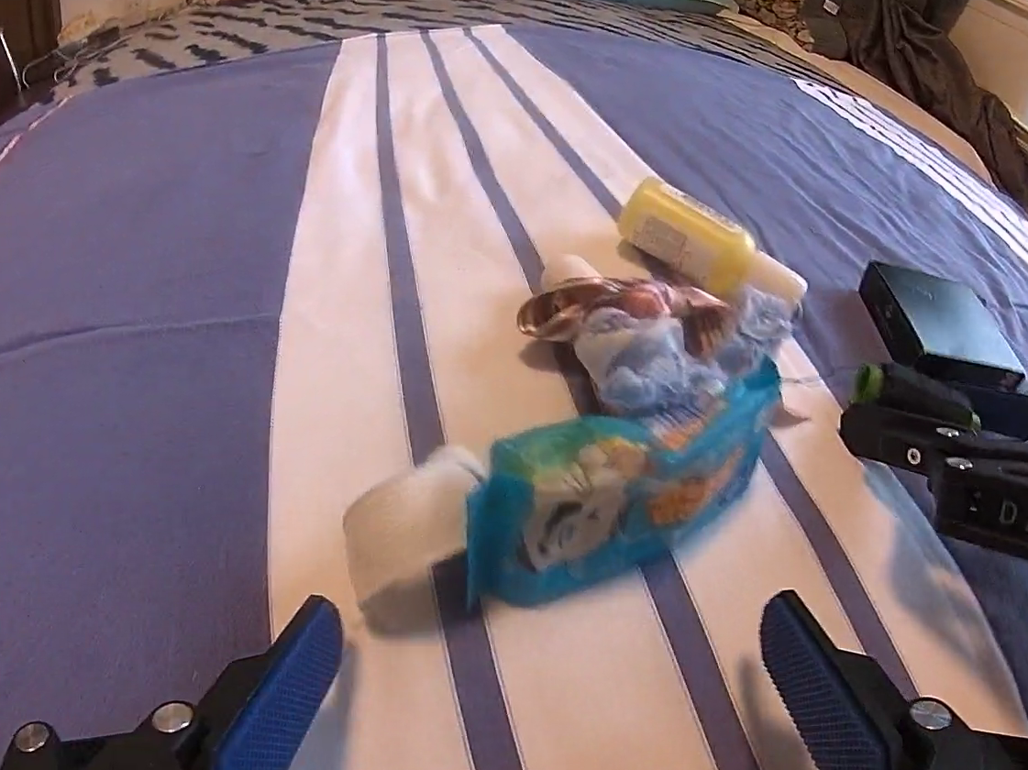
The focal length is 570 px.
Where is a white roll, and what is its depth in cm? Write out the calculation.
Location: (402, 520)
Endpoints: (388, 479), (438, 563)
Span in pixels = sqrt((438 - 388)^2 + (563 - 479)^2) = 98 px
Physical span: about 2.0 cm
Distance = focal length * physical span / span in pixels = 570 * 2.0 / 98 = 11.6 cm
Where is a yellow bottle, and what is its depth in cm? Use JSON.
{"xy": [687, 235], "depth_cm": 21.0}
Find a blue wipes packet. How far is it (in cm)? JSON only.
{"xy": [621, 489], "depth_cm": 11.5}
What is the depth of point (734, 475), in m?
0.143
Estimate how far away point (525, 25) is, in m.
0.599
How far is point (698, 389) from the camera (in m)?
0.139
